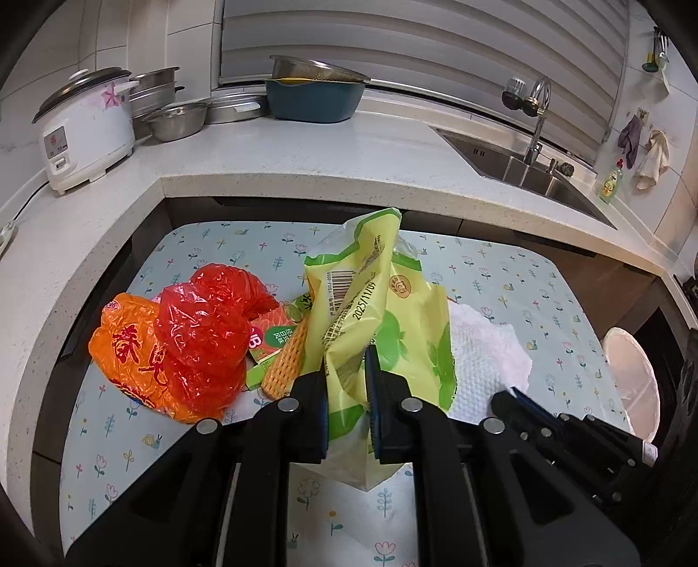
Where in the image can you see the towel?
(484, 349)

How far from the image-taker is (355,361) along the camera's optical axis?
0.110 metres

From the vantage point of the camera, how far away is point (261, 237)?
0.354 meters

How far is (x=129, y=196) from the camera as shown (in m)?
0.282

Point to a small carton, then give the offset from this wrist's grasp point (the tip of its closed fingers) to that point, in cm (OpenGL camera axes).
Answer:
(273,338), offset (-6.6, -1.3, -9.1)

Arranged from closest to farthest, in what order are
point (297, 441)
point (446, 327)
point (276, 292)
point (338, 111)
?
point (297, 441), point (446, 327), point (276, 292), point (338, 111)

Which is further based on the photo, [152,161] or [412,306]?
[152,161]

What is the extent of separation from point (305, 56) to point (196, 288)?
881mm

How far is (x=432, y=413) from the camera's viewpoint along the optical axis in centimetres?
7.2

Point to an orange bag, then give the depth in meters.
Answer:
(127,345), 0.152 meters

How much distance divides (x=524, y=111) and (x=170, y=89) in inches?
38.19

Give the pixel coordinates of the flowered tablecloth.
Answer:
(220, 257)

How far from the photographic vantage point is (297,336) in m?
0.213

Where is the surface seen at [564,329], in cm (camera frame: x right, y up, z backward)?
(30.2, -6.5, -28.5)

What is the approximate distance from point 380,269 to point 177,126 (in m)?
0.619

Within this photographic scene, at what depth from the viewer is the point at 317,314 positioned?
0.142 meters

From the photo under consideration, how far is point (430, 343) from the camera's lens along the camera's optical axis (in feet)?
0.555

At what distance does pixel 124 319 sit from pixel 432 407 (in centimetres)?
22.3

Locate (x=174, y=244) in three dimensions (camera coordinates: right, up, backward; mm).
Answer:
(-258, 57, -332)

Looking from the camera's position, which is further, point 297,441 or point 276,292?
point 276,292

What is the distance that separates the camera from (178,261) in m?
0.308

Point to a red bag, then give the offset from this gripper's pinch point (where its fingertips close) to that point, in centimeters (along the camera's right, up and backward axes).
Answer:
[205,327], offset (-9.2, 0.6, -2.2)

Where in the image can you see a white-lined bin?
(628, 375)
